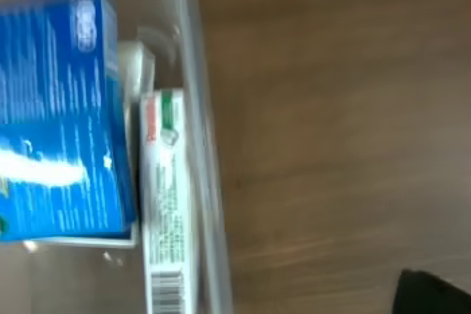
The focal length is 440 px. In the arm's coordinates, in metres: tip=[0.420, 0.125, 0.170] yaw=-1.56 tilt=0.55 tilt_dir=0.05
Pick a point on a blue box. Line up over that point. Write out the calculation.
Blue box: pixel (39, 158)
Going straight down, the gripper lands at: (206, 218)
Gap right in the image: about -0.076 m
Gap up in the image: about 0.033 m
Image right, in the arm's axes = (cos(yaw), sin(yaw)) = (cos(-1.56), sin(-1.56)) = (0.011, -1.000)
Image up, in the arm's axes = (-sin(yaw), cos(yaw)) = (1.000, 0.011)
Move = gap right * image right + gap up * image up = -0.076 * (0.011, -1.000) + 0.033 * (1.000, 0.011) = (0.032, 0.076) m
Target = tip + move = (0.420, 0.125) + (0.032, 0.076) = (0.452, 0.201) m
Distance to move = sqrt(0.032^2 + 0.076^2) = 0.082 m
Lined up to begin with (within 0.02 m)? 0.082 >= 0.02, so no
